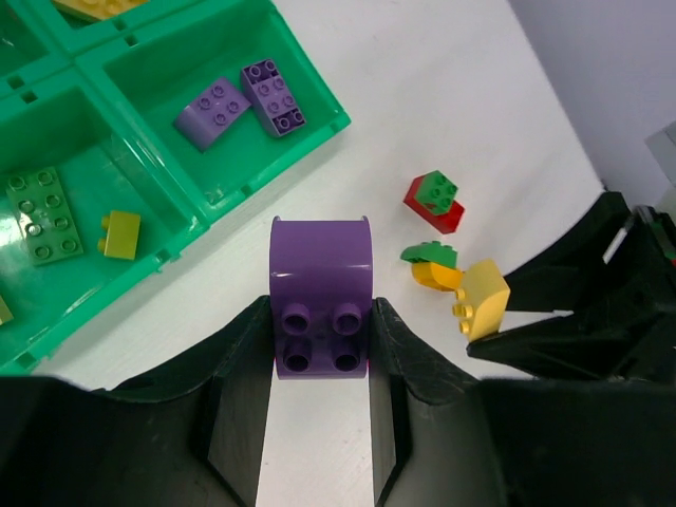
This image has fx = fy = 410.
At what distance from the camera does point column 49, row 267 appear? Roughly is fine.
About 29 cm
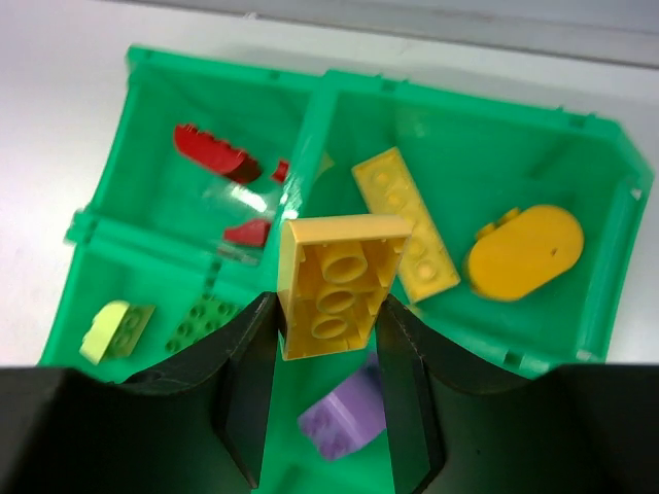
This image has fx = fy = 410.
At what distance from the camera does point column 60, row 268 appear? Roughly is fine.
About 35 cm
